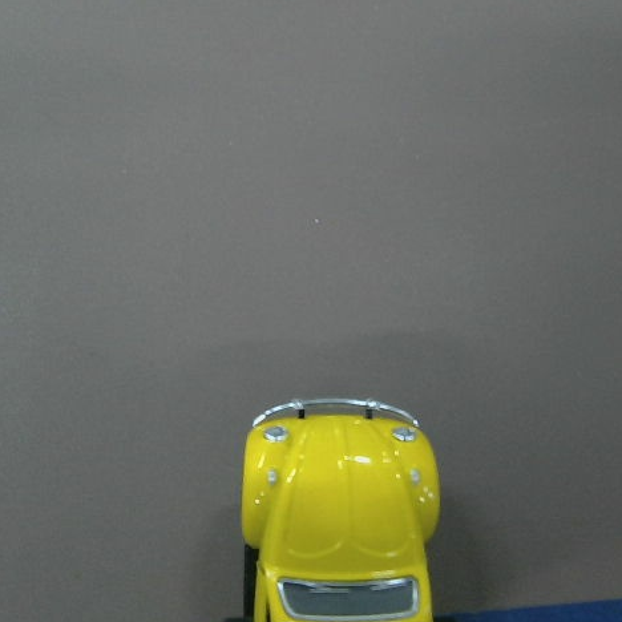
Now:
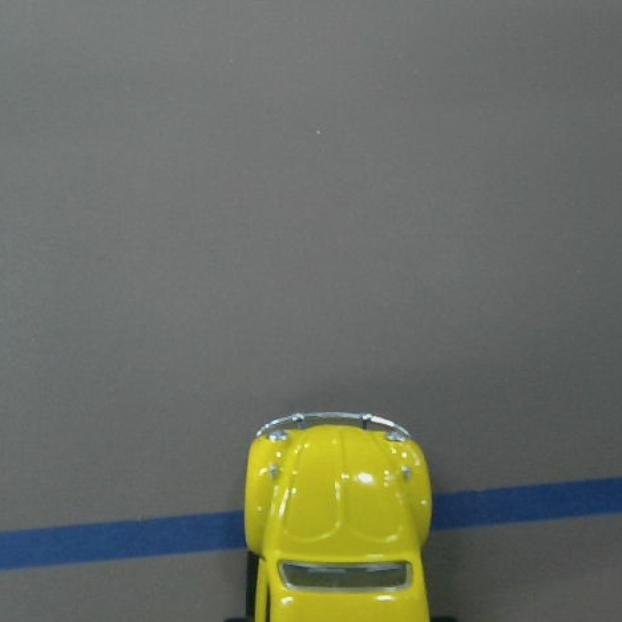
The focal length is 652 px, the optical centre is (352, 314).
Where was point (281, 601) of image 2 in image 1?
moved
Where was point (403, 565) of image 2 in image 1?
moved
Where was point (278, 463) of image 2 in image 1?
moved
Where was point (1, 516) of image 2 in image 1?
out of view
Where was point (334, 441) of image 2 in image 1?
moved
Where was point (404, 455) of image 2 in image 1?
moved
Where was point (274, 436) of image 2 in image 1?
moved
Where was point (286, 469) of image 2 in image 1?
moved
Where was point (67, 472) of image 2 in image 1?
out of view
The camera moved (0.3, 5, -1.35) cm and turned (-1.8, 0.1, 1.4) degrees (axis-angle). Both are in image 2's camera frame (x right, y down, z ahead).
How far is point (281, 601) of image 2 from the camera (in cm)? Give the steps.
In image 1: it moved, so can't triangulate
Estimated depth ≈ 12.7 cm
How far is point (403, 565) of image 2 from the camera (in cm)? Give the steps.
In image 1: it moved, so can't triangulate
Estimated depth ≈ 13.2 cm
